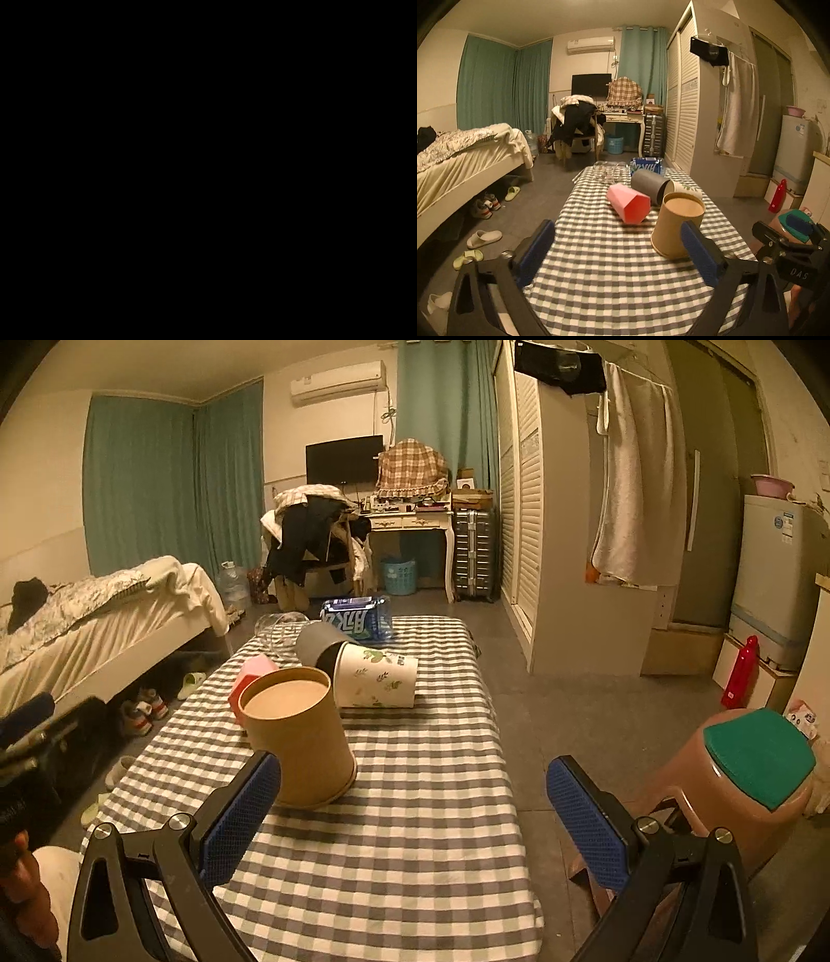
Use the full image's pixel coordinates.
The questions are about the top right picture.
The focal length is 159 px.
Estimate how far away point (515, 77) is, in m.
2.511
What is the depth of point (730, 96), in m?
1.020
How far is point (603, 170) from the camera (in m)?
0.554
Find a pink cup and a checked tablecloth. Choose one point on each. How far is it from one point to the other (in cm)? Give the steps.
Pink cup: at (628, 203), depth: about 29.3 cm
Checked tablecloth: at (613, 273), depth: about 20.6 cm
Gap across the image: about 10.0 cm
Depth gap = 29.3 - 20.6 = 8.7 cm
Distance = sqrt(gap across the image^2 + depth gap^2) = sqrt(10.0^2 + 8.7^2) = 13.3 cm
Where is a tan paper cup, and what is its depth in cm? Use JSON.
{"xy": [676, 227], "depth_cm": 21.7}
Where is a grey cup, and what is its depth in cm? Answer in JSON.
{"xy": [648, 185], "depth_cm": 37.4}
